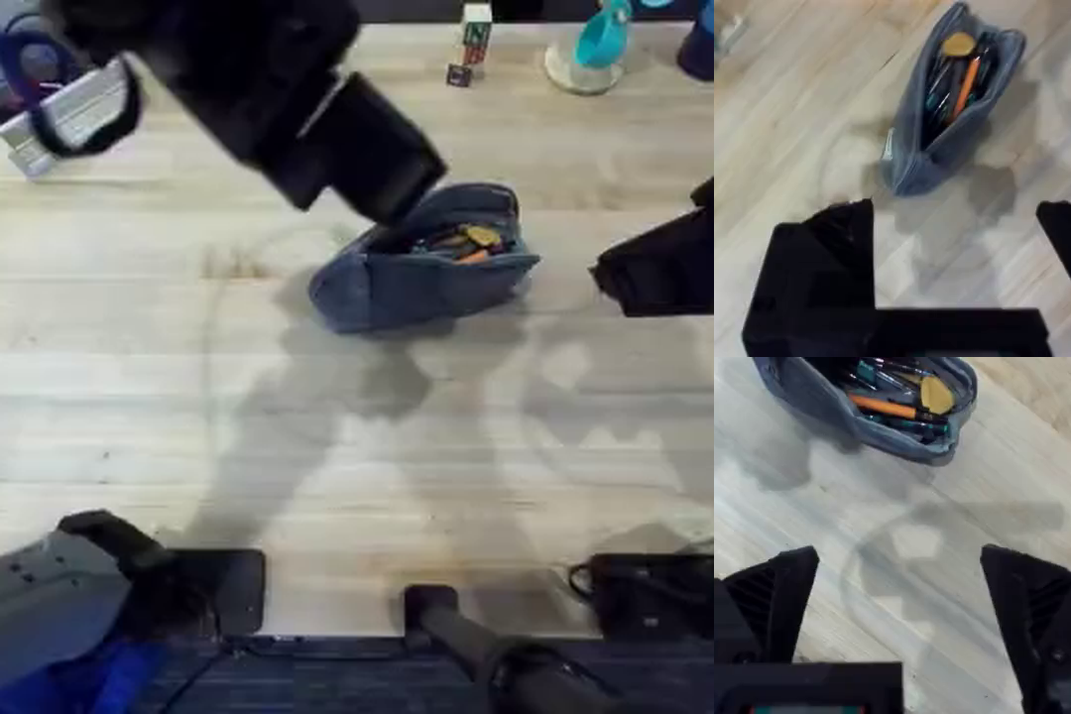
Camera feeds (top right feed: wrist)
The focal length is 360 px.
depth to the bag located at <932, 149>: 39.3 cm.
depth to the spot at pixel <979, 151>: 47.9 cm.
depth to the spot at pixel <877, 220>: 48.3 cm.
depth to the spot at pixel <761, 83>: 48.6 cm.
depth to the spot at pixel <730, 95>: 48.8 cm.
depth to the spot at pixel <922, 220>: 48.3 cm.
